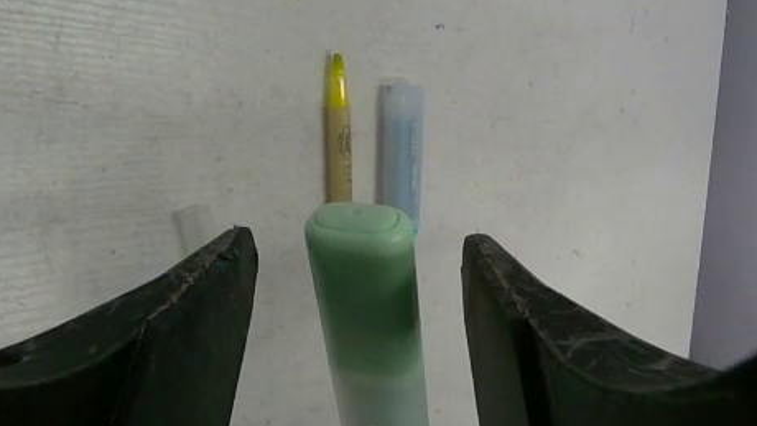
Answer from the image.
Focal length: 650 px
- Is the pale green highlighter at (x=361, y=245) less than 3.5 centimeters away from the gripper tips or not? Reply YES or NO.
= YES
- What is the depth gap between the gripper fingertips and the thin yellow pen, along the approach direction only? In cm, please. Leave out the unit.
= 14.4
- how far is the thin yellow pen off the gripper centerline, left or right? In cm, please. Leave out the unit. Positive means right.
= -1.6
